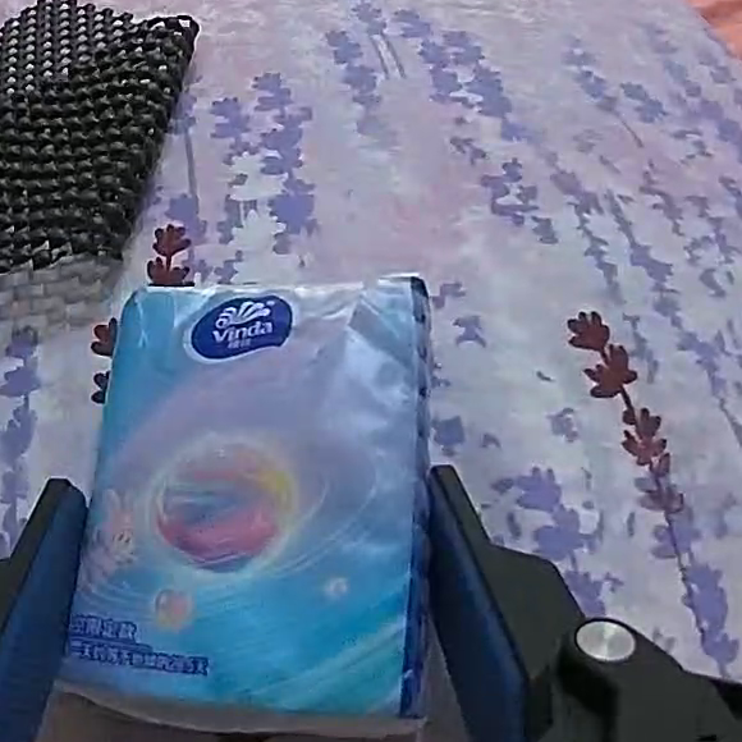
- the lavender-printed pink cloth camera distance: 13cm
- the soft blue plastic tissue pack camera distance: 10cm
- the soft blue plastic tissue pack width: 5cm
